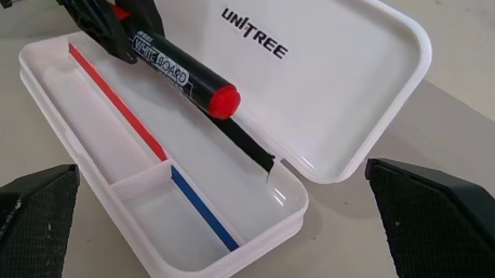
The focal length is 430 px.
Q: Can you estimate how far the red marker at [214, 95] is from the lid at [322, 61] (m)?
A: Straight line: 0.052 meters.
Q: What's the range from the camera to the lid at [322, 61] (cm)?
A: Looks like 19.8 centimeters.
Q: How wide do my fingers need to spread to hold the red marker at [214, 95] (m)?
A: roughly 0.016 meters
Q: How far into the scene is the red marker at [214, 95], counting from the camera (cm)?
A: Roughly 20.2 centimeters from the viewpoint.
